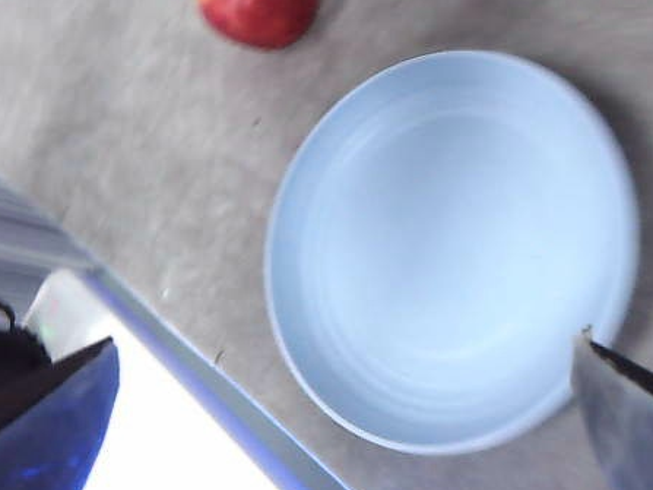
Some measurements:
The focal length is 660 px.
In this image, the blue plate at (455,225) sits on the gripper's right.
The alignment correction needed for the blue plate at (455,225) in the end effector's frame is 5.2 centimeters right and 4.9 centimeters down.
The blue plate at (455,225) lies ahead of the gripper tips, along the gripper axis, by 20.0 centimeters.
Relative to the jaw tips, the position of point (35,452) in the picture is lower.
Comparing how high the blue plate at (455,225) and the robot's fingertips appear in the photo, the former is higher.
